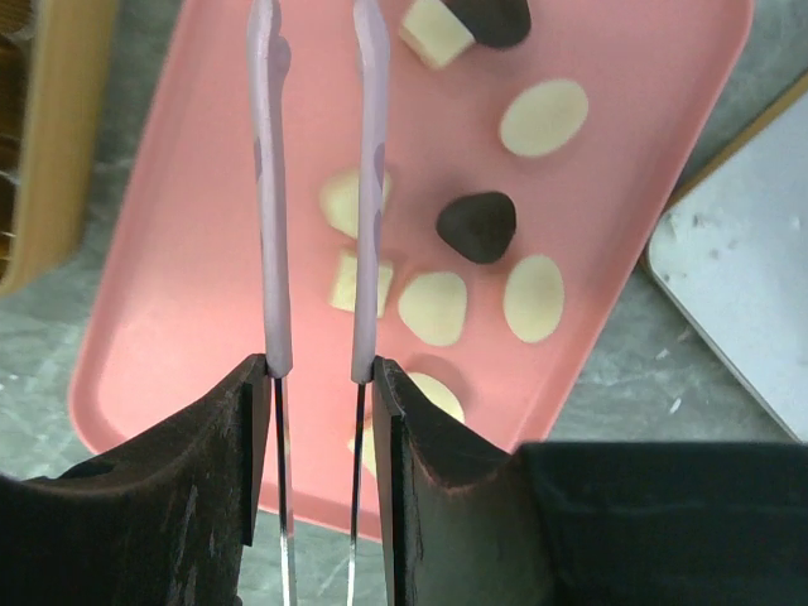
Question: Quick one: is the chocolate near column 479, row 226 under 0.075 meters wide? Yes or no?
Answer: Yes

Question: Say how far the chocolate near column 479, row 226 is from the tweezers near column 270, row 253. Roughly is fine.
Answer: The Euclidean distance from the chocolate near column 479, row 226 to the tweezers near column 270, row 253 measures 0.12 meters.

Question: Checking: how far is the chocolate near column 479, row 226 from my camera right now? Roughly is fine.
Answer: The depth at the chocolate near column 479, row 226 is 0.23 meters.

